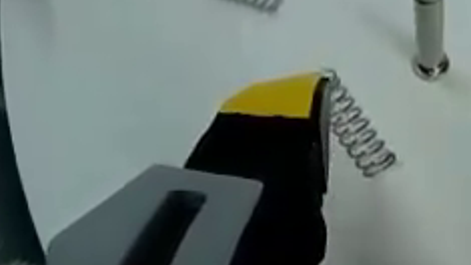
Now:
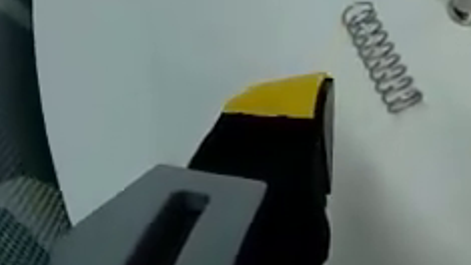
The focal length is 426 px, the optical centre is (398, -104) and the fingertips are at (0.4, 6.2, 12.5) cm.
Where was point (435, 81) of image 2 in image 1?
[408, 139]
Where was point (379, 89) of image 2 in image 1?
[352, 154]
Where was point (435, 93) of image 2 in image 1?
[409, 150]
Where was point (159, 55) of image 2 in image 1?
[130, 135]
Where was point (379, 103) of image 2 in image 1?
[354, 168]
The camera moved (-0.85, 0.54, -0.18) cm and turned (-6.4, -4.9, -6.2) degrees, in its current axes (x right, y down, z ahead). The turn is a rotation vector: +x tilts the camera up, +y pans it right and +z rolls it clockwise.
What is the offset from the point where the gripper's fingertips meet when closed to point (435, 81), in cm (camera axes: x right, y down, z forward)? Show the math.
Same point in image 1: (408, 139)
Lens distortion: too large to triangulate
Depth by eye ≈ 16.9 cm
Right of the camera ≈ 1.6 cm
Down from the camera ≈ 7.9 cm
Offset = (right, down, depth) - fingertips = (1.6, 7.9, 16.9) - (0.4, 6.2, 12.5) = (1.2, 1.7, 4.4) cm
Between the fingers? no
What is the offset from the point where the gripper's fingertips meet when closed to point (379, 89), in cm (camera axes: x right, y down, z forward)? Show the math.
Same point in image 1: (352, 154)
Lens distortion: too large to triangulate
Depth by eye ≈ 16.7 cm
Right of the camera ≈ -0.8 cm
Down from the camera ≈ 8.2 cm
Offset = (right, down, depth) - fingertips = (-0.8, 8.2, 16.7) - (0.4, 6.2, 12.5) = (-1.2, 2.0, 4.2) cm
Between the fingers? no
